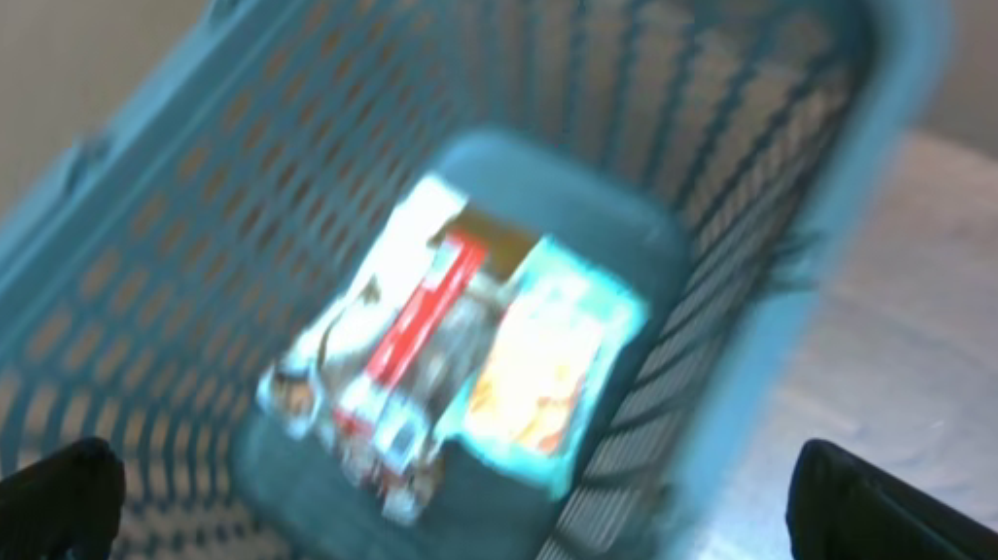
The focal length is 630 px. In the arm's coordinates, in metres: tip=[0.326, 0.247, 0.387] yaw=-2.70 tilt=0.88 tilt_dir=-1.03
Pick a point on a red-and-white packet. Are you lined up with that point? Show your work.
Red-and-white packet: at (409, 315)
Going straight down, the gripper lands at: (509, 516)
Offset right in the picture ≈ -0.066 m
Offset up in the picture ≈ 0.133 m
Picture right, in the arm's axes = (cos(yaw), sin(yaw)) = (cos(-2.70), sin(-2.70)) = (-0.904, -0.427)
Picture up, in the arm's axes = (-sin(yaw), cos(yaw)) = (0.427, -0.904)
Move = offset right × picture right + offset up × picture up = -0.066 × (-0.904, -0.427) + 0.133 × (0.427, -0.904) = (0.116, -0.092) m
Goal = tip + move = (0.326, 0.247) + (0.116, -0.092) = (0.442, 0.155) m
Distance to move = √(0.116² + (-0.092)²) = 0.148 m
Lined up (within 0.02 m)? 0.148 ≥ 0.02, so no
